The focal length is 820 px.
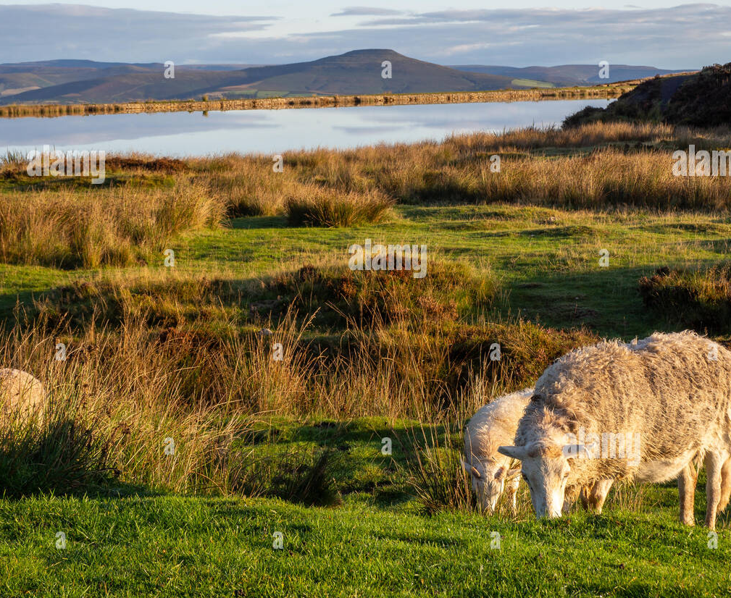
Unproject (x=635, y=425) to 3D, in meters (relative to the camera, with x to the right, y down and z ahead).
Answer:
(2.11, 0.99, 6.37)

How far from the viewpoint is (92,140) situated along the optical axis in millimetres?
51249

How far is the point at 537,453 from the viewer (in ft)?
18.9

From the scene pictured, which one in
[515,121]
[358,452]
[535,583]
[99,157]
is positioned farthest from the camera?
[515,121]

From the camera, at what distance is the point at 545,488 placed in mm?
5849

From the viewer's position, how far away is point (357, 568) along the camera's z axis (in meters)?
5.06

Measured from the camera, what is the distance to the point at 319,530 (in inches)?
229

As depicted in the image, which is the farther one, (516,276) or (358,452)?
(516,276)

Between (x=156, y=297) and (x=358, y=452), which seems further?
(x=156, y=297)

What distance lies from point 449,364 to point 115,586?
795 cm

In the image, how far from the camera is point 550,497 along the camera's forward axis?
5.89m

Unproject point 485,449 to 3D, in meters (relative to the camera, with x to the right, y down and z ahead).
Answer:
(1.12, 1.40, 7.62)

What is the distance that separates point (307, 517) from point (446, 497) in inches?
67.3

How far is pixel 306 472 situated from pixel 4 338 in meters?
6.95

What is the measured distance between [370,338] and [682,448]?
6.42 meters

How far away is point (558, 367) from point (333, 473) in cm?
306

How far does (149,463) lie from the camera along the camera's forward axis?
7994 millimetres

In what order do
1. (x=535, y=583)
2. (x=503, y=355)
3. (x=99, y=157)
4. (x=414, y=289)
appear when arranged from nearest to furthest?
(x=535, y=583) < (x=503, y=355) < (x=414, y=289) < (x=99, y=157)

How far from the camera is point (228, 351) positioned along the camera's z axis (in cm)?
1257

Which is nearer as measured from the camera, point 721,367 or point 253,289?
point 721,367

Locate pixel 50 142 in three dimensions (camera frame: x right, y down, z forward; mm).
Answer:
(-18956, -9444, 49743)

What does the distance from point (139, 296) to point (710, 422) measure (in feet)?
34.3

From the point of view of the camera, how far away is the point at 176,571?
501 cm
